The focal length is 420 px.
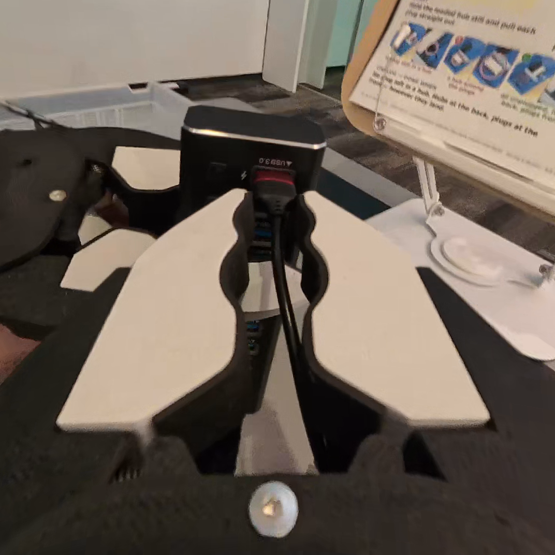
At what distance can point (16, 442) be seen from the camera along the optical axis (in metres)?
0.065

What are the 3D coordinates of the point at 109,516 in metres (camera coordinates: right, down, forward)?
(-0.020, 0.027, 0.055)

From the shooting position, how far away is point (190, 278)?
0.306ft

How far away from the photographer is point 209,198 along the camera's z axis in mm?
151

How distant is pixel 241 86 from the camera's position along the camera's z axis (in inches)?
127.00

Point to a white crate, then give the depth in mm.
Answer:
(84, 108), 447 mm

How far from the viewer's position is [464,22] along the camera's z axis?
319 millimetres

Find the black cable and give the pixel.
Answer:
(285, 291)

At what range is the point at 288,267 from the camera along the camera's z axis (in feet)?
0.534

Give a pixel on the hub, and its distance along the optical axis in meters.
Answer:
(250, 146), 0.136 meters

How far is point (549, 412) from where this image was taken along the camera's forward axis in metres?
0.069

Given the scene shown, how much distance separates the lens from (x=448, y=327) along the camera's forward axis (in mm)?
82

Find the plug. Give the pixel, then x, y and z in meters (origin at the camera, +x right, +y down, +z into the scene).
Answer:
(271, 185), at (-0.002, -0.033, 0.136)

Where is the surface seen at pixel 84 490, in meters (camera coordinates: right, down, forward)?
(-0.026, 0.027, 0.061)
